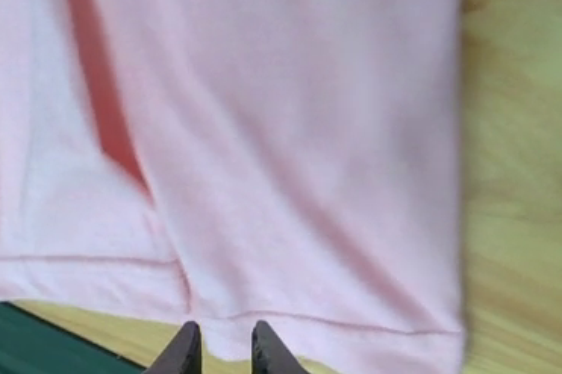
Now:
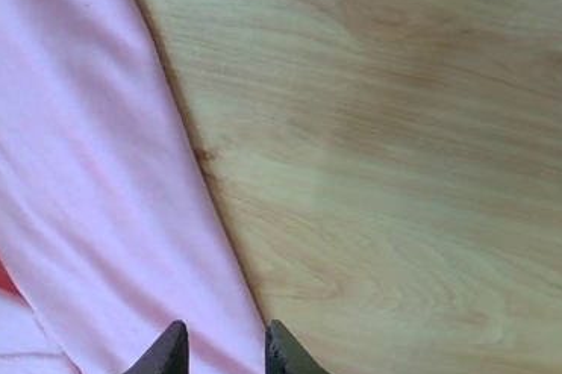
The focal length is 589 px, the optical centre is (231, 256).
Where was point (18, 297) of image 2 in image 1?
[140, 182]
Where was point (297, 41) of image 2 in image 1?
out of view
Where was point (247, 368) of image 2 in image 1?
[417, 303]
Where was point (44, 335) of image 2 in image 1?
[152, 237]
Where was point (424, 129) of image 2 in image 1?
out of view
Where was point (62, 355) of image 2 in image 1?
[173, 263]
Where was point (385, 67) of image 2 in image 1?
out of view
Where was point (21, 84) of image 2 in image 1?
out of view
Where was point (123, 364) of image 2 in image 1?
[248, 282]
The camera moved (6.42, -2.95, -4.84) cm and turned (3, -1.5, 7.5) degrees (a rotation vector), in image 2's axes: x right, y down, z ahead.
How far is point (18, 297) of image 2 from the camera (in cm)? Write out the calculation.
Match in image 1: (140, 182)
Lens distortion: small
Without the rotation = (140, 182) rotated by (-3, 1.5, -7.5) degrees = (149, 225)
Parallax in x = 149 − 18 = 131 px
Pixels from centre = 149 − 231 = -82 px
Depth = (focal length × move right − pixels from centre × move ahead) ÷ parallax = (589 × 6.42 − (-82) × (-4.84)) ÷ 131 = (3781.38 − 396.88) ÷ 131 = 3384.5 ÷ 131 = 25.8 cm
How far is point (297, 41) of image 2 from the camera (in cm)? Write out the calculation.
Match in image 1: out of view, so can't triangulate
Depth by eye ≈ 16.2 cm
